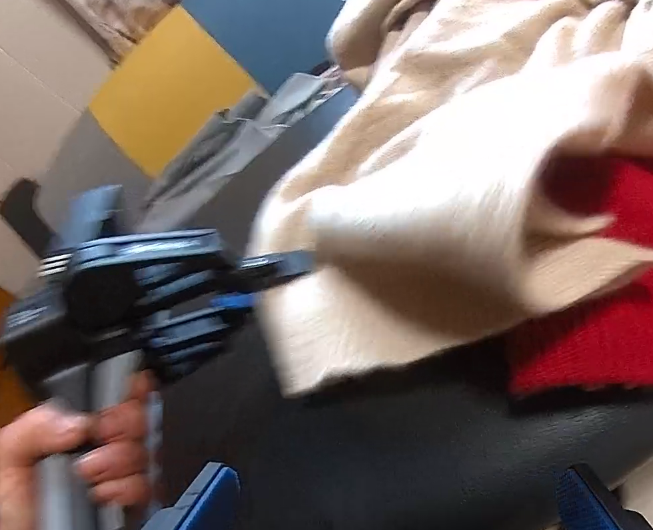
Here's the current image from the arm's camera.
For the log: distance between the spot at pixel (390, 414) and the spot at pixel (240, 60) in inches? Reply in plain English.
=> Between the spot at pixel (390, 414) and the spot at pixel (240, 60), the distance is 39.4 inches.
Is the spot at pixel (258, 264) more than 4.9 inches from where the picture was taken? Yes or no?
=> Yes
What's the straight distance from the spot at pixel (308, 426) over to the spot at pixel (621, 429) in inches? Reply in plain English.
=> The straight-line distance between the spot at pixel (308, 426) and the spot at pixel (621, 429) is 6.6 inches.
